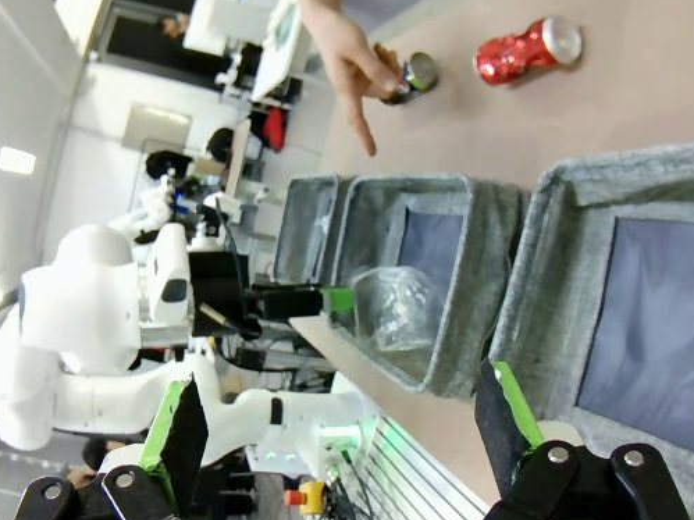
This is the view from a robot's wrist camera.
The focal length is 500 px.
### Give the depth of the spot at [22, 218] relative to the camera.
14 feet

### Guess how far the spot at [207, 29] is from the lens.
17 feet

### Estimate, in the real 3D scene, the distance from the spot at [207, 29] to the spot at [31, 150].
8 feet

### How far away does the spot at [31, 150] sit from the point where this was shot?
13 feet

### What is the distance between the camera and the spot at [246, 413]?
3 feet

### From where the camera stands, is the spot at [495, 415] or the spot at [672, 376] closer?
the spot at [495, 415]

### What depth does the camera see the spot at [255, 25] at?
17 feet

